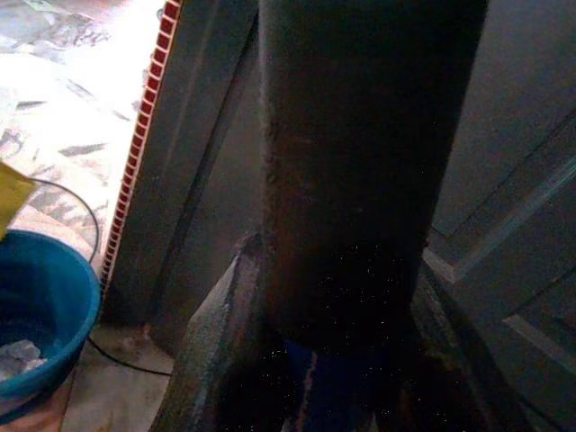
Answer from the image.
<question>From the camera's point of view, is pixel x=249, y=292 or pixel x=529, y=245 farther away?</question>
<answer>pixel x=529, y=245</answer>
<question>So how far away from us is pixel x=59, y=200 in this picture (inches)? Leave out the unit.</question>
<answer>39.7</answer>
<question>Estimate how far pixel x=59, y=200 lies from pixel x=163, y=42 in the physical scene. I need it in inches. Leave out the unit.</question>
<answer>29.3</answer>
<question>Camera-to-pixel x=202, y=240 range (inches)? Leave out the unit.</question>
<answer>25.3</answer>
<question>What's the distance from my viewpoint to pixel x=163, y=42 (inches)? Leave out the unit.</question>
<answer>18.2</answer>
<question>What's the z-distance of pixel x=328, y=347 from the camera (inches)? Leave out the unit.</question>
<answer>2.5</answer>
